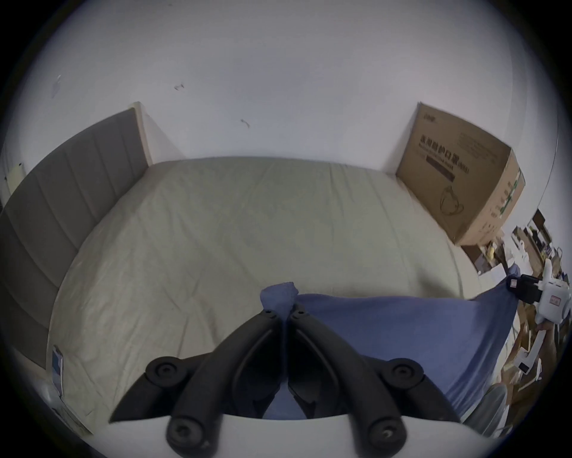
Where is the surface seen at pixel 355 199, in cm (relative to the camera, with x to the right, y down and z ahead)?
(26.3, -11.5, 60.1)

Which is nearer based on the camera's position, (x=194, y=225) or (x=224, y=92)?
(x=194, y=225)

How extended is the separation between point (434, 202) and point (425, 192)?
0.085 meters

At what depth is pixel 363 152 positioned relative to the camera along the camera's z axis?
33.17 inches

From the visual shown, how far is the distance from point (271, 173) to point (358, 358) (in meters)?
0.700

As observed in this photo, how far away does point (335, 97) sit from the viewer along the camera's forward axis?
2.070 feet

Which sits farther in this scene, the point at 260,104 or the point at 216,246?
the point at 260,104

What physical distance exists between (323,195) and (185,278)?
0.508 m

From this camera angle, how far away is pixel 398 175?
35.58 inches

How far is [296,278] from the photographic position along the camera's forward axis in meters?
0.353

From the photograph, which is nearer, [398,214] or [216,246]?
[216,246]

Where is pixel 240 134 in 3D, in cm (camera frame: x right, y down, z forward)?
(-22.9, -47.8, 75.1)

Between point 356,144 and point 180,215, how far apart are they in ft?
2.956

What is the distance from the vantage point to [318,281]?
35.0 cm

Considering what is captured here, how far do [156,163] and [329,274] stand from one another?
42.53 inches

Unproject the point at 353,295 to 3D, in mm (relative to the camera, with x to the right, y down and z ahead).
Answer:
(145, 143, 331)

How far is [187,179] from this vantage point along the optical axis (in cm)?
61.0

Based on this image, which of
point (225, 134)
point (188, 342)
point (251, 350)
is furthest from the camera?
point (225, 134)

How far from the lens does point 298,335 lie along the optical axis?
0.078 metres

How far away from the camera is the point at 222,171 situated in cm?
67.4

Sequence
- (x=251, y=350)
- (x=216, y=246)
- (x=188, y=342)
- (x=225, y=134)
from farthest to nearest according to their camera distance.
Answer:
1. (x=225, y=134)
2. (x=216, y=246)
3. (x=188, y=342)
4. (x=251, y=350)

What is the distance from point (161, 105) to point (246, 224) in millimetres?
831

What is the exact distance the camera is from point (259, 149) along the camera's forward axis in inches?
32.18
